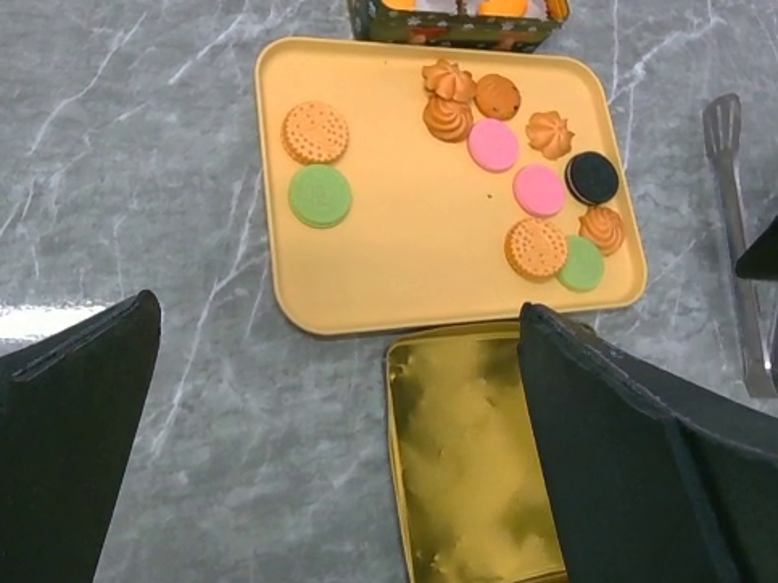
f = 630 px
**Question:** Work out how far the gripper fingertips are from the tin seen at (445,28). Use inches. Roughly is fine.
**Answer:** 15 inches in a straight line.

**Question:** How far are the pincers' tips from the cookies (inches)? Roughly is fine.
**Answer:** 15 inches.

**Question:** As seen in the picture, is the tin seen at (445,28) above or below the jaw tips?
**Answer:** In the picture, the tin seen at (445,28) is above the jaw tips.

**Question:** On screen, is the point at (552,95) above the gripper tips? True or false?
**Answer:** True.

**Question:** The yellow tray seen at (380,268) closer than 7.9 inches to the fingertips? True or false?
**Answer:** false

